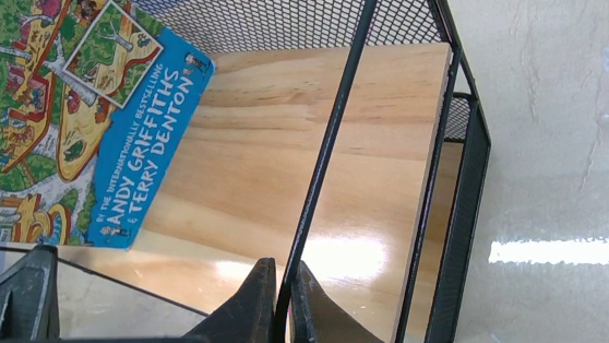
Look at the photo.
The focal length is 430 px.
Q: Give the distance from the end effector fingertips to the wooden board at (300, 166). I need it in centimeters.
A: around 8.3 centimeters
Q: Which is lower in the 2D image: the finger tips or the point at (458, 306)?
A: the point at (458, 306)
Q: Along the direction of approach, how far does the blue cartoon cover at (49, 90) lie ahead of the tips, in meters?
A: around 0.076 meters
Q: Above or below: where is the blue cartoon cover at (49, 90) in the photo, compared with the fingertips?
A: above
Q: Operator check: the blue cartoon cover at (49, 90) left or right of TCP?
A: left
